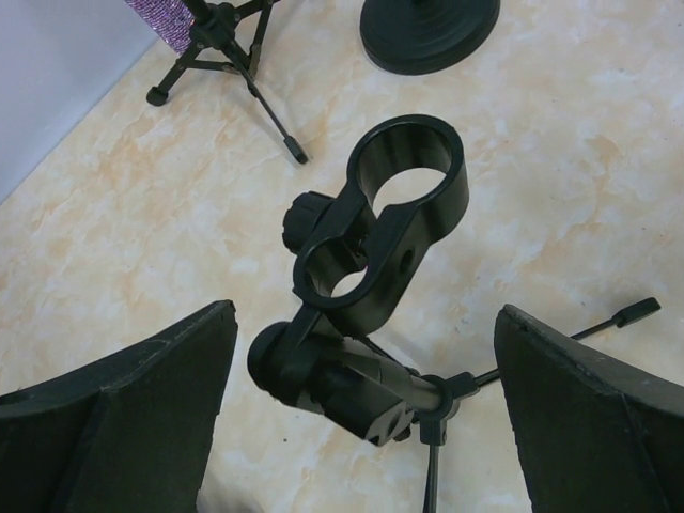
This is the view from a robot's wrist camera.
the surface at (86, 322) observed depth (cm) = 40
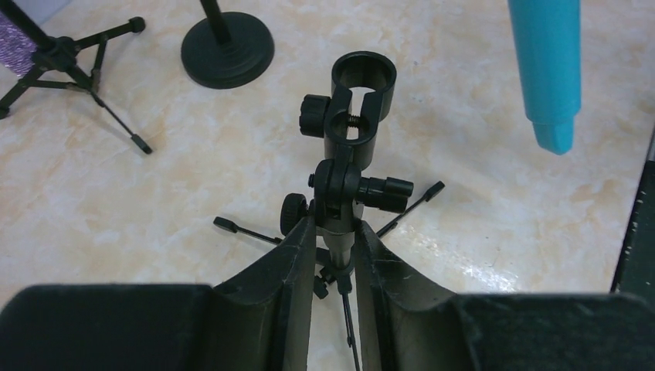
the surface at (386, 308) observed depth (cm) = 7
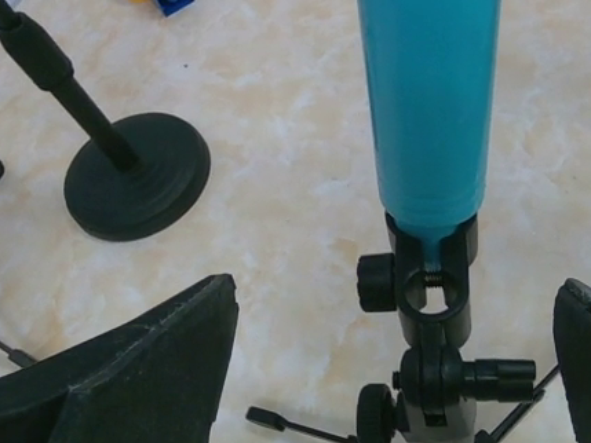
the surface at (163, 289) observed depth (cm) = 42
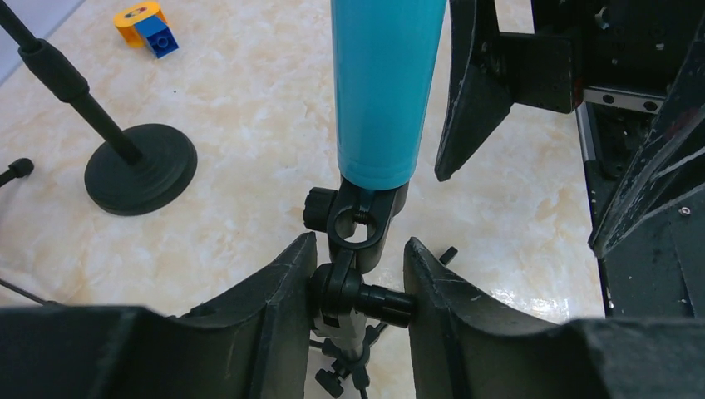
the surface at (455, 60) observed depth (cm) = 20
